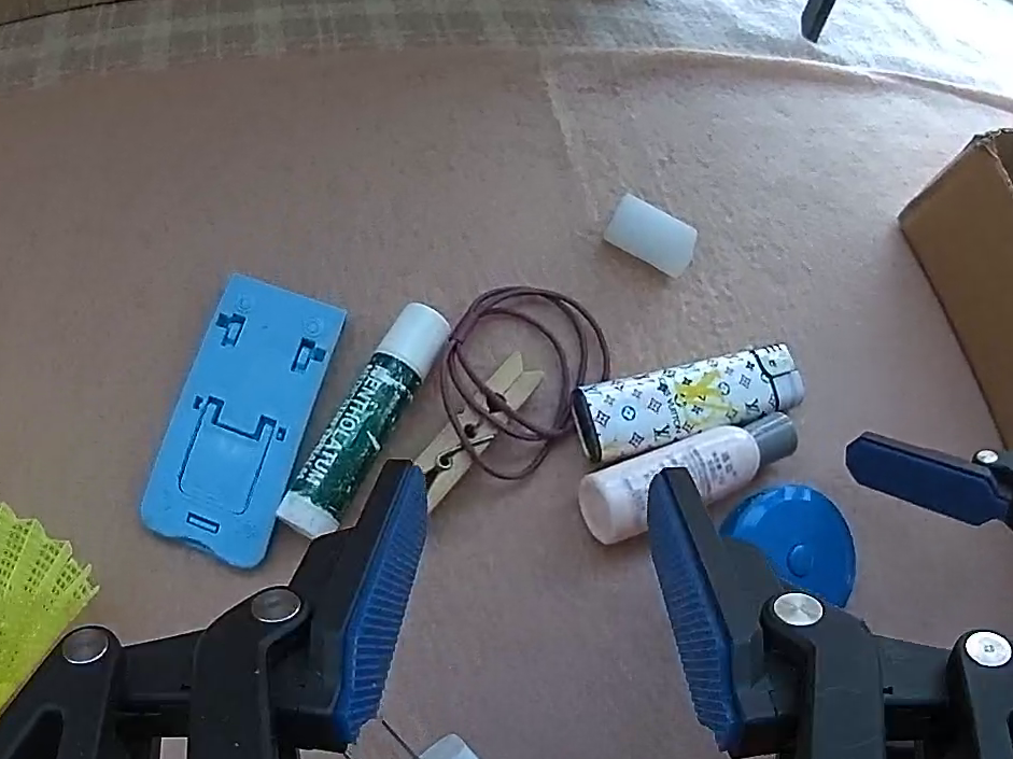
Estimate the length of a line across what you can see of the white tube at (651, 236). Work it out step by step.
Real size: about 3.2 cm
Edge pixels: (610, 213), (693, 259)
Apparent size = sqrt((693 - 610)^2 + (259 - 213)^2) = 95 px
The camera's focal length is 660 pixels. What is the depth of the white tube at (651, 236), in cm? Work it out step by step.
Depth = focal length * real size / apparent size = 660 * 3.2 / 95 = 22.2 cm
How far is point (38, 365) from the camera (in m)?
0.16
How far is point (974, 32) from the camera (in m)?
0.46
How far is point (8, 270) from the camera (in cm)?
16.4
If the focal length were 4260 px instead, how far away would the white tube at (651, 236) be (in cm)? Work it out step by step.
Depth = focal length * real size / apparent size = 4260 * 3.2 / 95 = 143.5 cm
